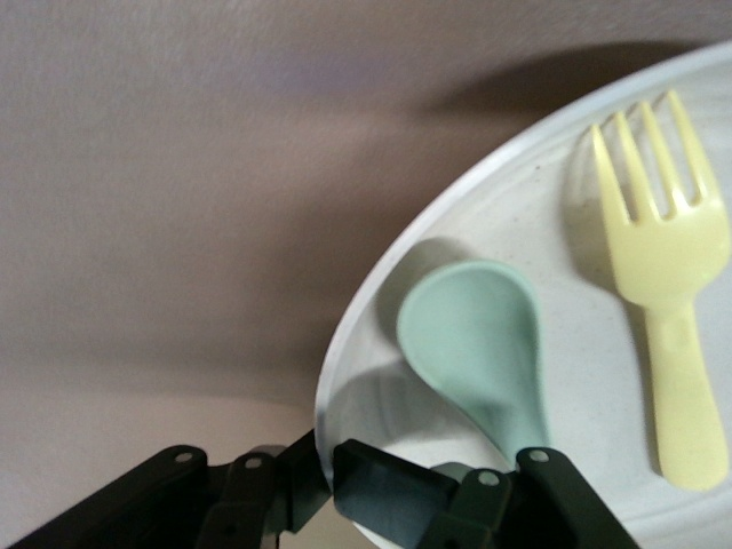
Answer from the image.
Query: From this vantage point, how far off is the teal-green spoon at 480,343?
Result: Approximately 13.7 cm.
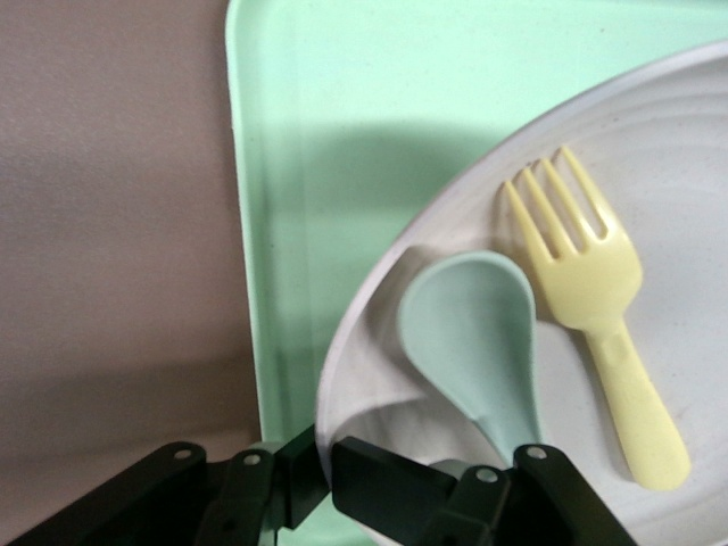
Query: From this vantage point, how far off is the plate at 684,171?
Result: Approximately 13.0 cm.
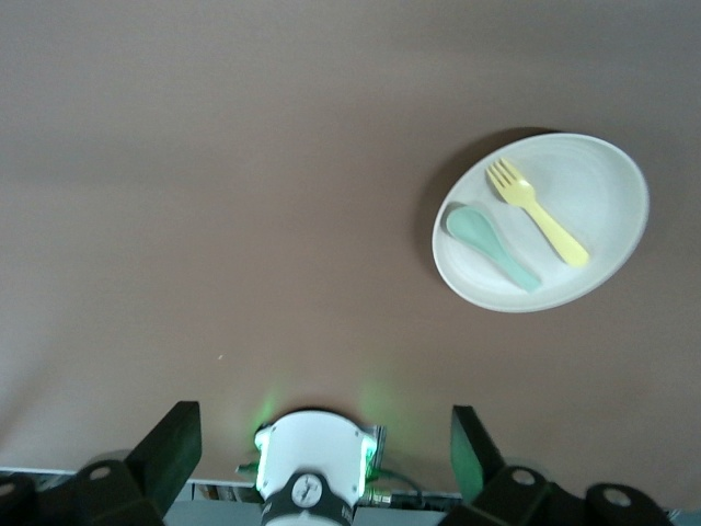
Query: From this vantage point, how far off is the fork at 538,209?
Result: Approximately 41.3 cm.
